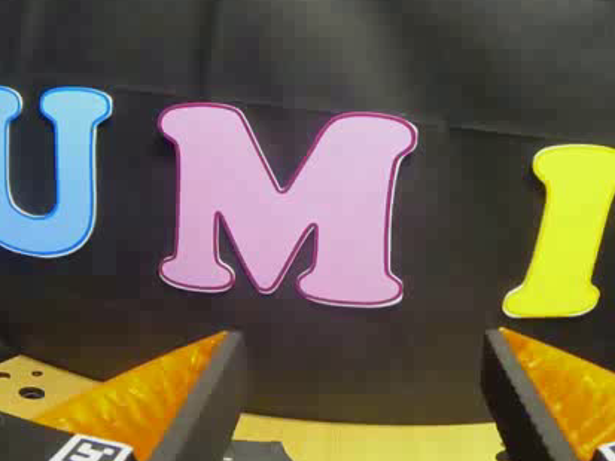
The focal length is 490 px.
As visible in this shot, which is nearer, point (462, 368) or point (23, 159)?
point (23, 159)

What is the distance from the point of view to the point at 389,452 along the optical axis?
0.728 m

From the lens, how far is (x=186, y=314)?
731mm

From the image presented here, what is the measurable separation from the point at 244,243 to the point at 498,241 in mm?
358

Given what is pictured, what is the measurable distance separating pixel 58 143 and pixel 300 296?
445 mm

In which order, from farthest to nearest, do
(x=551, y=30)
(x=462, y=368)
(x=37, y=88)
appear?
(x=462, y=368), (x=37, y=88), (x=551, y=30)

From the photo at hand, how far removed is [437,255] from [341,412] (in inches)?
14.89

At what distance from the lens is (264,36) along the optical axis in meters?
0.614

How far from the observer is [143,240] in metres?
0.696

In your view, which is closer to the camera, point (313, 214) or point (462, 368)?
point (313, 214)

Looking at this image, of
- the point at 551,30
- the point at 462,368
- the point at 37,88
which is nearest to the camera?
the point at 551,30

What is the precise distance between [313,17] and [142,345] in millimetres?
659

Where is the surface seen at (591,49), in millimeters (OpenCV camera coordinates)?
(424, -287, 569)

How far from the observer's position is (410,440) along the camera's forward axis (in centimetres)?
76.3

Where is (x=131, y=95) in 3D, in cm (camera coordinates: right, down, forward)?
(-26.4, -21.2, 64.5)

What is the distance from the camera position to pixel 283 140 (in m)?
0.638

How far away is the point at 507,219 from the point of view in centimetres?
63.6

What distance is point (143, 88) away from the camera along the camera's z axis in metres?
0.642

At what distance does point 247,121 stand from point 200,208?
0.155 m

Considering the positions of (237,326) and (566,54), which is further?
(237,326)

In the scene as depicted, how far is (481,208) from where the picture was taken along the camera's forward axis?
636 mm

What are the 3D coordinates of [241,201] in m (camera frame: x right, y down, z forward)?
(-0.090, -0.043, 0.654)

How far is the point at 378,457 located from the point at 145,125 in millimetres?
696
